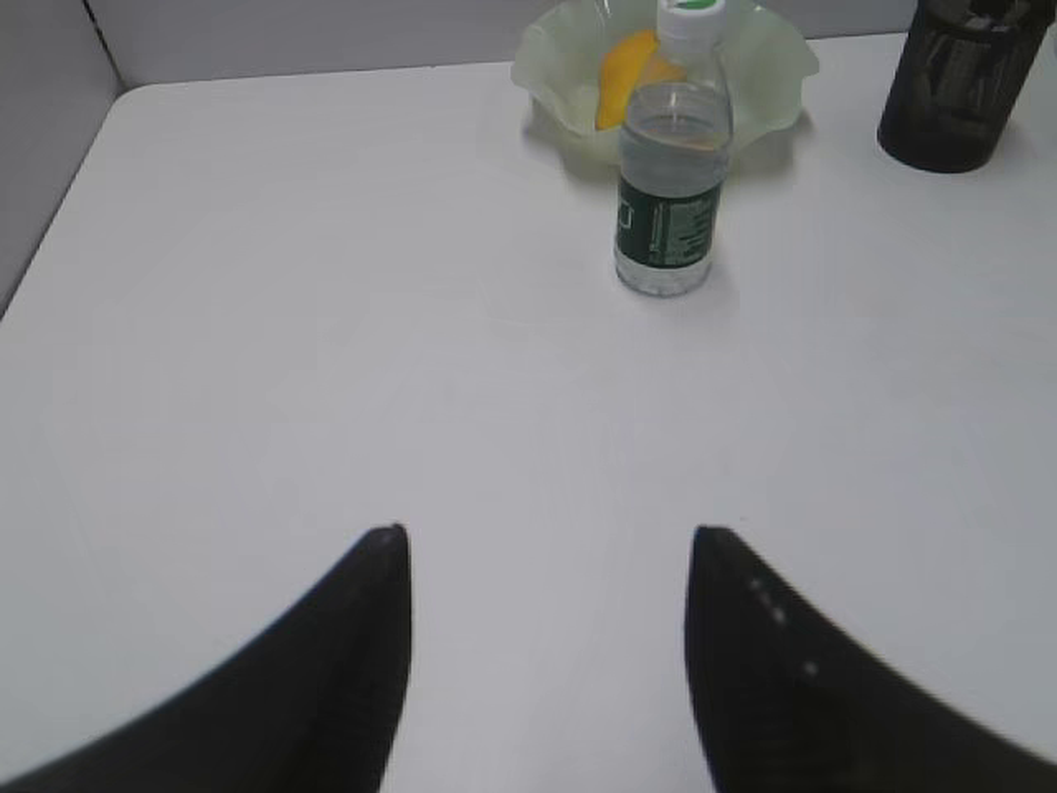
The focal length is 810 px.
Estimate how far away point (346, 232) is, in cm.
54.3
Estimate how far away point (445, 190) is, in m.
0.57
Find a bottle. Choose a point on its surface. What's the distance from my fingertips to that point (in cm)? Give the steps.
Where the fingertips would meet: pixel (543, 581), depth ≈ 12.0 cm
Bottle: pixel (677, 131), depth ≈ 41.6 cm
Ahead = object depth - fingertip depth = 41.6 - 12.0 = 29.6 cm
Right of the fingertips ≈ 7.4 cm
Down from the fingertips ≈ -15.2 cm
Distance = √(ahead² + right² + down²) = √(29.6² + 7.4² + (-15.2)²) = 34.1 cm
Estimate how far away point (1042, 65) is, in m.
0.65
